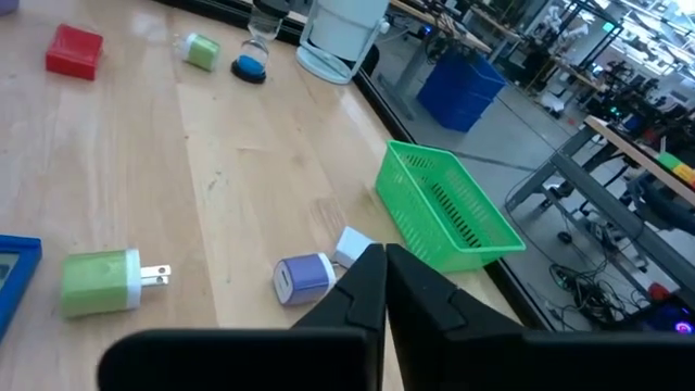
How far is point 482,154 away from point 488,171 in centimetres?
25.5

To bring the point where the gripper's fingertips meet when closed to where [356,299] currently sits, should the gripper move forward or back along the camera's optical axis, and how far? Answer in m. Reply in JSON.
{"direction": "back", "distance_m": 0.041}

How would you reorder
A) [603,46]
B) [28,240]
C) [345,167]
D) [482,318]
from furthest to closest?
1. [603,46]
2. [345,167]
3. [28,240]
4. [482,318]

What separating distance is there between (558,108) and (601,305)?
3.50 metres

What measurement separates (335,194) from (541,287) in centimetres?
201.4

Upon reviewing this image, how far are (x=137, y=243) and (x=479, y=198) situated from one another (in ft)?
1.12

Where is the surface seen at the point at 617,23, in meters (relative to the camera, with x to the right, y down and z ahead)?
(3.194, -2.078, 4.162)

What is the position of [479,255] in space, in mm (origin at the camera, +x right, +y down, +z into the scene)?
(123, 56, 334)

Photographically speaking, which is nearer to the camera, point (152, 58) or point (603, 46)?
point (152, 58)

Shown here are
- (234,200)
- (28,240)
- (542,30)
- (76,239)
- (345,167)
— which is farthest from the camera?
(542,30)

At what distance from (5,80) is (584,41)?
5.60 m

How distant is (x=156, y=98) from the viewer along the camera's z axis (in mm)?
349

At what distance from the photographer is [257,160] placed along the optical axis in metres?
0.35

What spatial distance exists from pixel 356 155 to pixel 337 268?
19.0 cm

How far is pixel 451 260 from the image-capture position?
32.5cm

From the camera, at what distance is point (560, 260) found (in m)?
2.31

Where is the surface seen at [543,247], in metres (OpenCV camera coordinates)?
(1.287, 0.333, 2.326)

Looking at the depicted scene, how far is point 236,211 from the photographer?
0.29 m

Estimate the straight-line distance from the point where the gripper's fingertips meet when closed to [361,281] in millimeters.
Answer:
33

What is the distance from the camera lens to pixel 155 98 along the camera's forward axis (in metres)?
0.35

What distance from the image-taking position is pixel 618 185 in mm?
2531

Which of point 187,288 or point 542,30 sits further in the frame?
point 542,30

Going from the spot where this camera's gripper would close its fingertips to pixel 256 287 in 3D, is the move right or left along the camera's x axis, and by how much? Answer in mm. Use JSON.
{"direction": "left", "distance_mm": 78}

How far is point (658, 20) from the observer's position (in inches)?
153.69

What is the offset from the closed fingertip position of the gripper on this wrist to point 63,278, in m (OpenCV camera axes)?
(-0.156, 0.023, 0.067)

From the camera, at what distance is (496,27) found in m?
4.69

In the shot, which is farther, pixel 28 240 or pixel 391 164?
pixel 391 164
